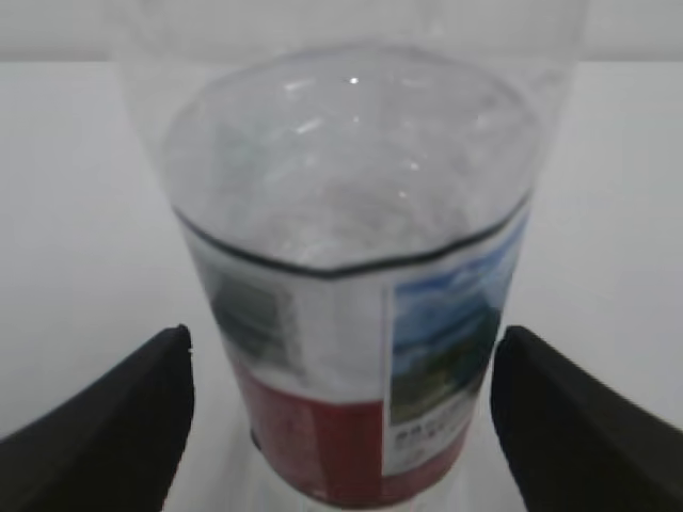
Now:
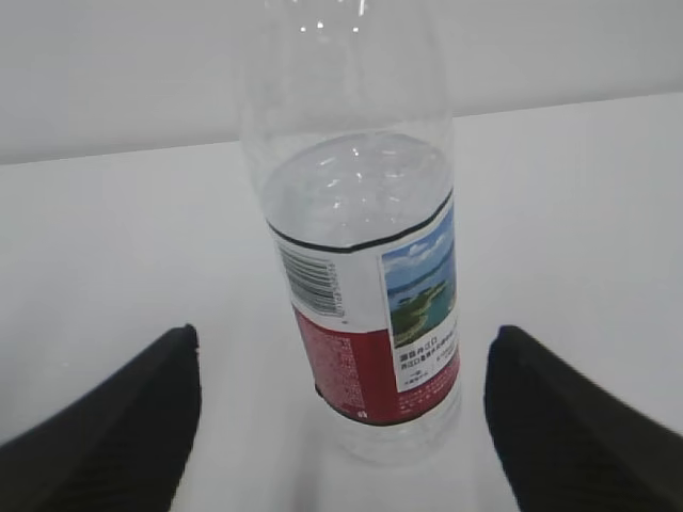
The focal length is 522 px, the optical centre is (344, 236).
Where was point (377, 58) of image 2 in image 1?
out of view
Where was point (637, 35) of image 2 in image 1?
out of view
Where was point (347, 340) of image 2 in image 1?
[306, 410]
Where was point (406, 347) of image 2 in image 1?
[409, 422]
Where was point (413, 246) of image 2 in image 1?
[461, 274]
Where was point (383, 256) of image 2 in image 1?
[398, 289]
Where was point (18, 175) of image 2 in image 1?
out of view
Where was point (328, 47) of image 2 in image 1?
out of view
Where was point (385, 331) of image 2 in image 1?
[378, 402]
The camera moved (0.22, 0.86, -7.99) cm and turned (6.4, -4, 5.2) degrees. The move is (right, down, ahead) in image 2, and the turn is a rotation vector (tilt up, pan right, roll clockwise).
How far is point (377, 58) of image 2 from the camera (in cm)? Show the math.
Same point in image 1: out of view, so can't triangulate
Depth ≈ 43.4 cm
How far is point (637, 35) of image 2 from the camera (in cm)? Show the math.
Same point in image 1: out of view, so can't triangulate
Depth ≈ 41.2 cm
